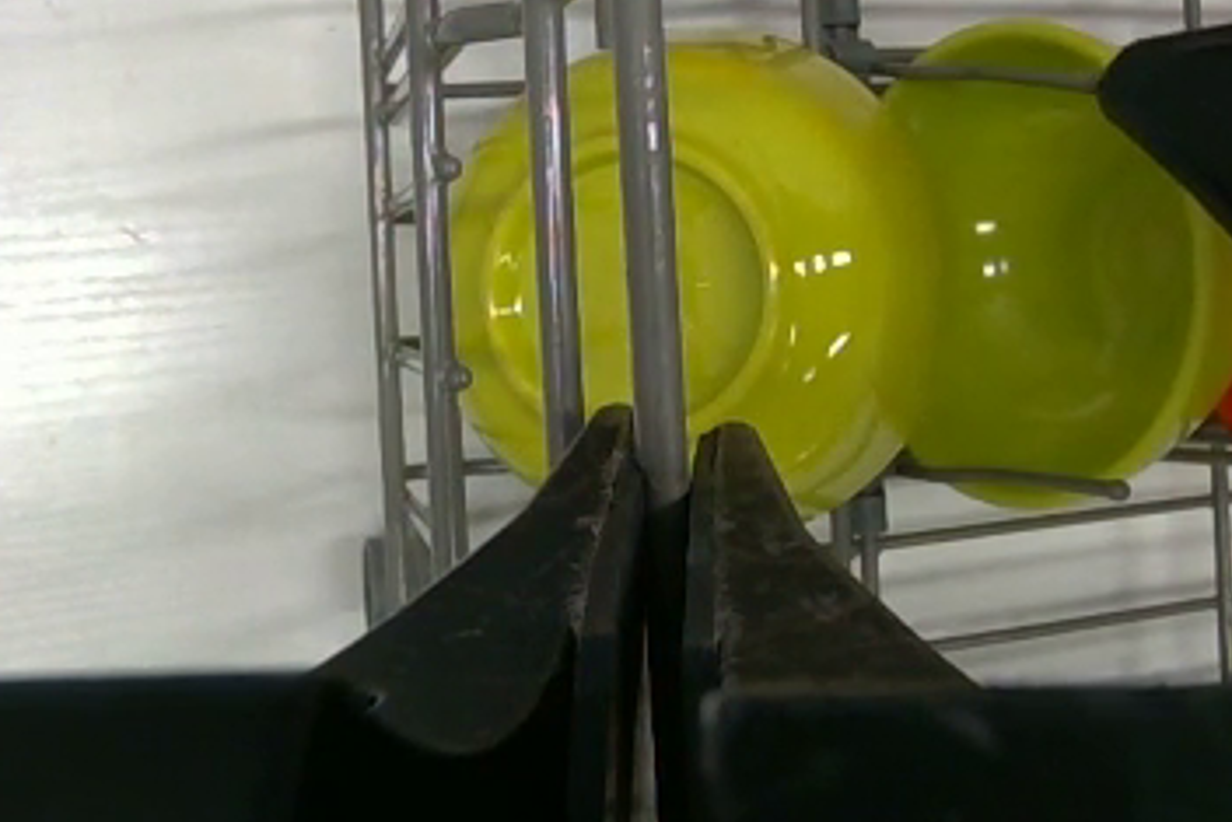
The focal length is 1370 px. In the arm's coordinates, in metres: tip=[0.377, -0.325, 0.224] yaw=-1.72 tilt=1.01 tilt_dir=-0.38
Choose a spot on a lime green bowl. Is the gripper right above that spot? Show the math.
Lime green bowl: pixel (806, 225)
Going straight down, the gripper lands at: (503, 429)
Offset right in the picture ≈ 0.051 m
Offset up in the picture ≈ 0.038 m
Picture right, in the arm's axes = (cos(yaw), sin(yaw)) = (cos(-1.72), sin(-1.72)) = (-0.149, -0.989)
Picture up, in the arm's axes = (-sin(yaw), cos(yaw)) = (0.989, -0.149)
Move = offset right × picture right + offset up × picture up = 0.051 × (-0.149, -0.989) + 0.038 × (0.989, -0.149) = (0.030, -0.056) m
Goal = tip + move = (0.377, -0.325) + (0.030, -0.056) = (0.407, -0.381) m
Length of the move = √(0.030² + (-0.056)²) = 0.064 m
Lined up (within 0.02 m)? 0.064 ≥ 0.02, so no
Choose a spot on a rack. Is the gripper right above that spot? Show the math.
Rack: pixel (1156, 582)
Going straight down, the gripper lands at: (503, 429)
Offset right in the picture ≈ 0.204 m
Offset up in the picture ≈ -0.048 m
Picture right, in the arm's axes = (cos(yaw), sin(yaw)) = (cos(-1.72), sin(-1.72)) = (-0.149, -0.989)
Picture up, in the arm's axes = (-sin(yaw), cos(yaw)) = (0.989, -0.149)
Move = offset right × picture right + offset up × picture up = 0.204 × (-0.149, -0.989) + (-0.048) × (0.989, -0.149) = (-0.078, -0.195) m
Goal = tip + move = (0.377, -0.325) + (-0.078, -0.195) = (0.299, -0.520) m
Length of the move = √((-0.078)² + (-0.195)²) = 0.210 m
Lined up (within 0.02 m)? 0.210 ≥ 0.02, so no
